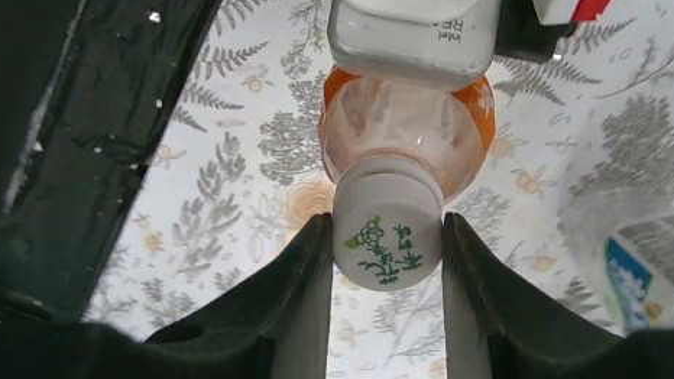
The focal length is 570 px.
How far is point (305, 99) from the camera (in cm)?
35.6
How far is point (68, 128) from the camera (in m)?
0.352
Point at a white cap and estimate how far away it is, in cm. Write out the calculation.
Location: (386, 198)
Opposite edges: (384, 289), (390, 156)
Apparent size = sqrt((390 - 384)^2 + (289 - 156)^2) = 133 px
Actual size: about 3.5 cm
Distance = focal length * actual size / apparent size = 570 * 3.5 / 133 = 15.0 cm
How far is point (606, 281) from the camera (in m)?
0.321
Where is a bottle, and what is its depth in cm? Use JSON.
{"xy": [402, 143], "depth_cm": 16.2}
